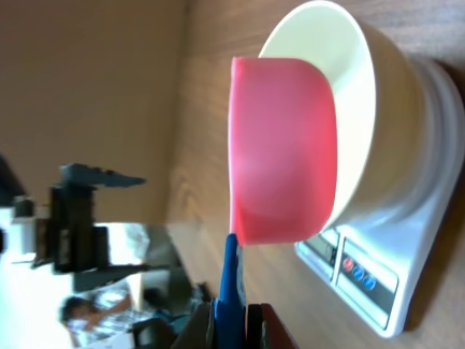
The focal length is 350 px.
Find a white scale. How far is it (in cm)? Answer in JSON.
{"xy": [366, 257], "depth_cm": 29.5}
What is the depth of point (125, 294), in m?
2.437
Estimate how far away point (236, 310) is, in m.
0.081
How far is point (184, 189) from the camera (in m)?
0.917
